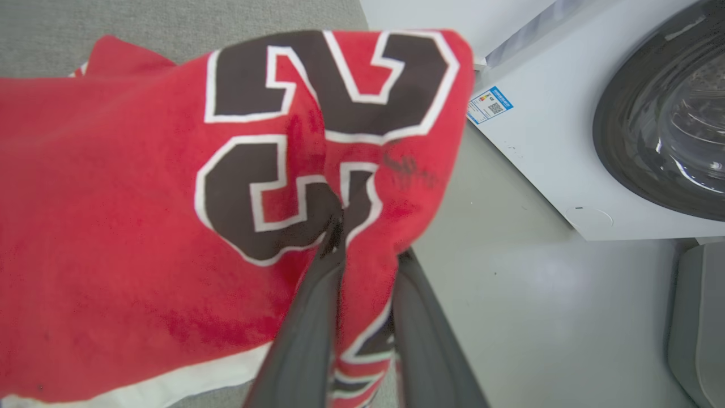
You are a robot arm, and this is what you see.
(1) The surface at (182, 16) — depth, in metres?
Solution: Estimated at 0.18 m.
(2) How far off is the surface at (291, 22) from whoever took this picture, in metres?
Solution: 0.22 m, roughly.
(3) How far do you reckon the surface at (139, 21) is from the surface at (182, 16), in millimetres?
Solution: About 26 mm.
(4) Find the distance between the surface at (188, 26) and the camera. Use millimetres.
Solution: The depth is 180 mm.
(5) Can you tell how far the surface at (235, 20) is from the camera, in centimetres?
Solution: Approximately 20 cm.
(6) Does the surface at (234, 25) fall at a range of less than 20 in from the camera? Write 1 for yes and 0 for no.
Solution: 1
